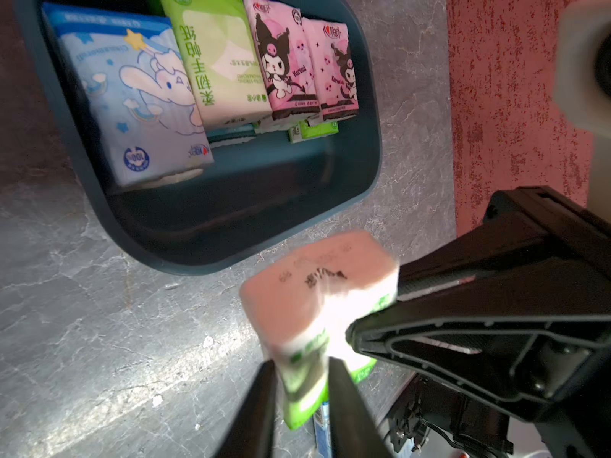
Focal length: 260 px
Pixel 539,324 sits 80 millimetres from the camera.
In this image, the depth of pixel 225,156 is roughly 217 millimetres.
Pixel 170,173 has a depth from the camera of 136 millimetres.
